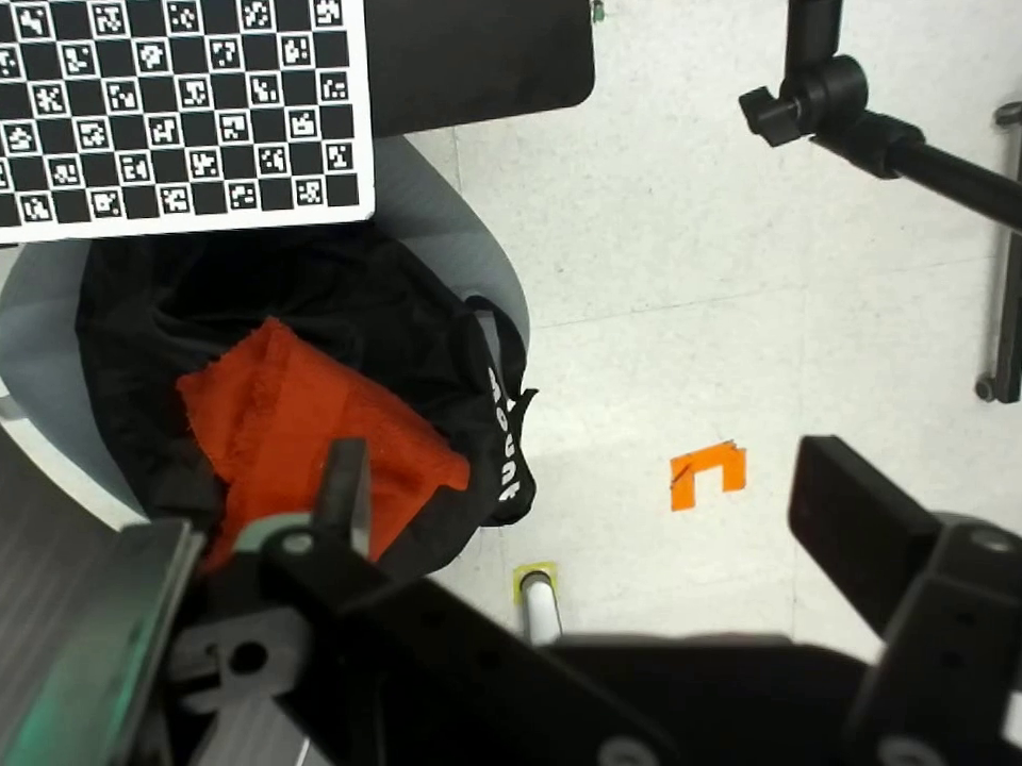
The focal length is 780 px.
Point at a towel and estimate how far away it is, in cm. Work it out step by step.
Location: (286, 403)
Edge pixels: (208, 457), (428, 423)
Size in pixels = sqrt((428 - 208)**2 + (457 - 423)**2) = 223 px
True size ~ 18.2 cm
Depth = focal length * true size / size in pixels = 780 * 18.2 / 223 = 63.7 cm
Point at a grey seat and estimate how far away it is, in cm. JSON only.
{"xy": [37, 340], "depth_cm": 76.5}
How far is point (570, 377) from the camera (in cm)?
146.1
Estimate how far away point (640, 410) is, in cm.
150.4
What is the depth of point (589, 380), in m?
1.469
